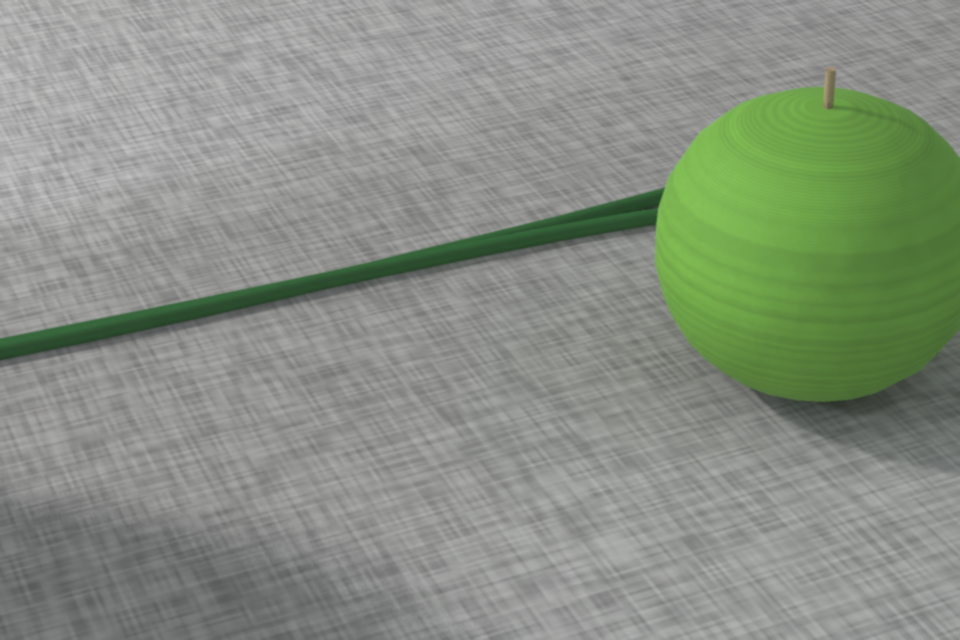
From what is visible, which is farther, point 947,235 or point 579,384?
point 579,384

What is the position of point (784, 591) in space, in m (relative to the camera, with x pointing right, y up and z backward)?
(0.069, -0.061, -0.463)

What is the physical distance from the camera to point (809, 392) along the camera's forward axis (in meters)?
0.507

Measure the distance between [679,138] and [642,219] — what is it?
65 mm

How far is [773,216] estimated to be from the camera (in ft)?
1.595

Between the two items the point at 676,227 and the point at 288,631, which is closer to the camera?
the point at 288,631

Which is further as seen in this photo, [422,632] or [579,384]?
[579,384]

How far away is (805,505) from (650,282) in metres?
0.113

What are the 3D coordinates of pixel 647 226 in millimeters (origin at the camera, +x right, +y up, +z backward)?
(50, 28, -614)

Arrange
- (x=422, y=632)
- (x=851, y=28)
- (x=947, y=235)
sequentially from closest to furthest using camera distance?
(x=422, y=632), (x=947, y=235), (x=851, y=28)

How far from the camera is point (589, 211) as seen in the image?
0.613 meters

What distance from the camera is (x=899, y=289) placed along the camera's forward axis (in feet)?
1.597

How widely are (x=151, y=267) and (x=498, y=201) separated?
0.357 ft

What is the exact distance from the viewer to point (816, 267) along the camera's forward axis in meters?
0.484

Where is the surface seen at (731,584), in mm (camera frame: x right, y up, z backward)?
(57, -60, -465)

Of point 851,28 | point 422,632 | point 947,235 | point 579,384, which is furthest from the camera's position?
point 851,28

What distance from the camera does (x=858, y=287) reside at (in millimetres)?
485

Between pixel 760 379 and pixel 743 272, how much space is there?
3.2 cm

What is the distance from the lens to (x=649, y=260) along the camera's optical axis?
23.46 inches

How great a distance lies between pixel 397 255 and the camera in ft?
1.938

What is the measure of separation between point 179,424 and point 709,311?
13.9cm

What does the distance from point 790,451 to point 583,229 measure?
0.121 m

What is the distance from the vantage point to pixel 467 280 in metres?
0.587
